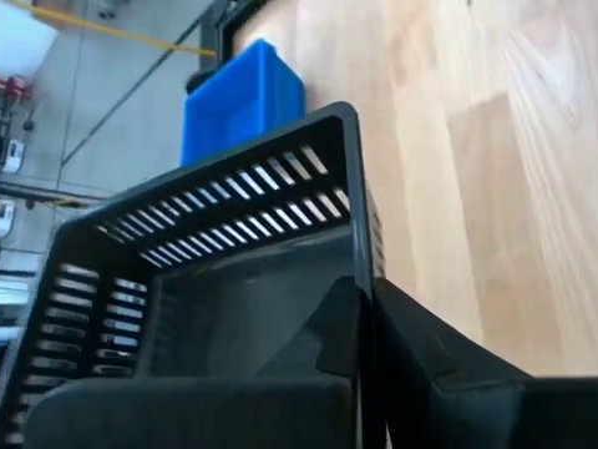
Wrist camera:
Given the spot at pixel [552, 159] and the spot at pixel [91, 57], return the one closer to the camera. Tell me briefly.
Looks like the spot at pixel [552, 159].
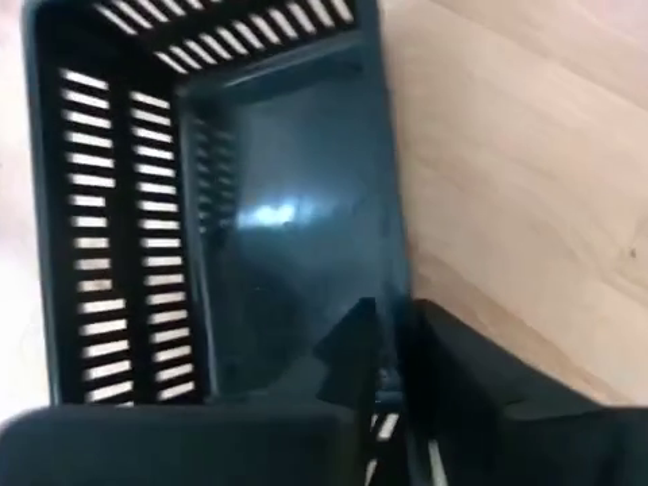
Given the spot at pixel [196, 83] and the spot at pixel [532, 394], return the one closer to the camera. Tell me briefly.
Looks like the spot at pixel [532, 394].
